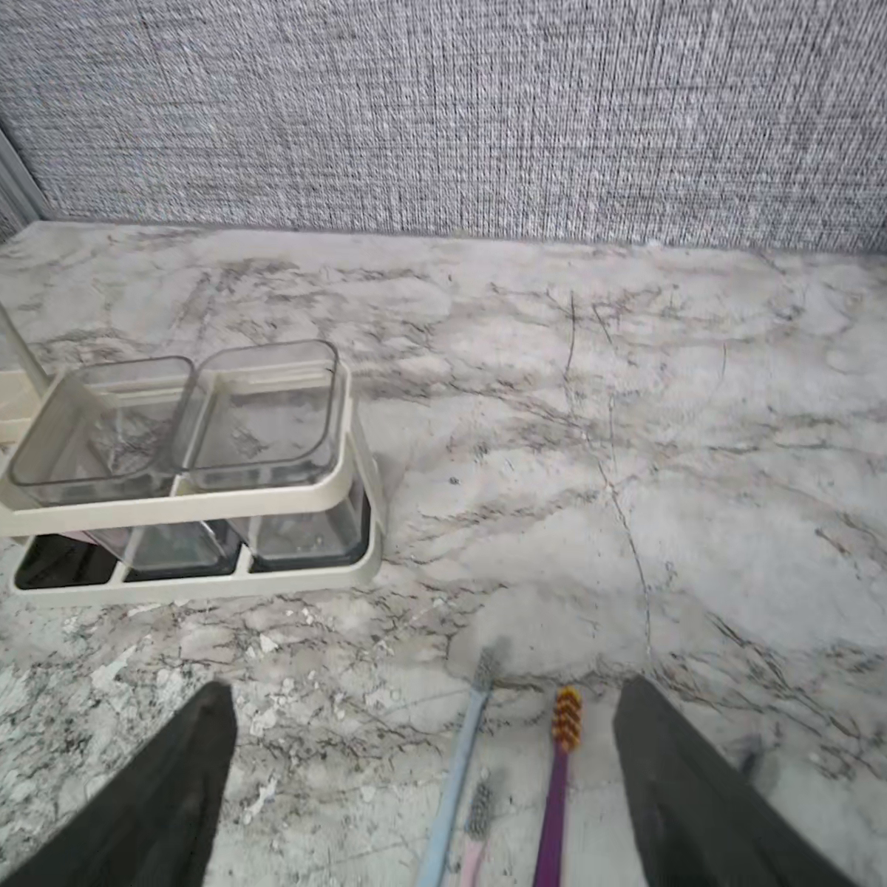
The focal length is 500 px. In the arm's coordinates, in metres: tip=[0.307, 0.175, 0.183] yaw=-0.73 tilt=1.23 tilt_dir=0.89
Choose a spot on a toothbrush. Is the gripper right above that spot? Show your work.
Toothbrush: at (485, 667)
Where the gripper would land: (475, 842)
Gap right in the image ≈ 0.009 m
Gap up in the image ≈ 0.067 m
Image right, in the arm's axes = (cos(yaw), sin(yaw)) = (cos(-0.73), sin(-0.73)) = (0.745, -0.667)
Image up, in the arm's axes = (-sin(yaw), cos(yaw)) = (0.667, 0.745)
Move = gap right × image right + gap up × image up = 0.009 × (0.745, -0.667) + 0.067 × (0.667, 0.745) = (0.051, 0.044) m
Goal = tip + move = (0.307, 0.175) + (0.051, 0.044) = (0.358, 0.219) m
Distance to move = √(0.051² + 0.044²) = 0.067 m
Lined up (within 0.02 m)? 0.067 ≥ 0.02, so no
